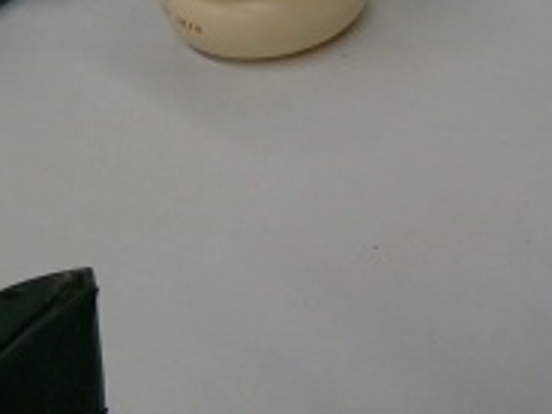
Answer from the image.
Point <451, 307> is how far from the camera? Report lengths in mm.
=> 196
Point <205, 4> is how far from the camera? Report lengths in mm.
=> 299
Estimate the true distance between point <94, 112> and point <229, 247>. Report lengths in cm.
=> 11.5
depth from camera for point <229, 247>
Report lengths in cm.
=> 23.2
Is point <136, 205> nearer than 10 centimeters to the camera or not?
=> nope
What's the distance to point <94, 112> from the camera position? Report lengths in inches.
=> 12.1
